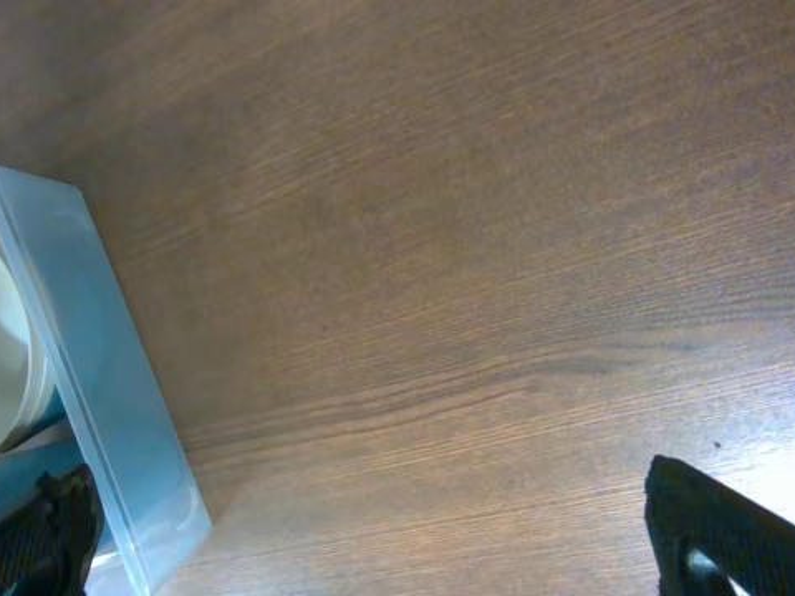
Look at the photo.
Prompt: Along the gripper's pointing direction, how far is the fingertip plane from the container at pixel column 33, row 207? Tell me briefly.
Response: About 27.7 centimeters, forward only.

Prompt: Identify whether the container at pixel column 33, row 207 is left or right of the gripper in the image. Answer in a sentence.
Response: The answer is left.

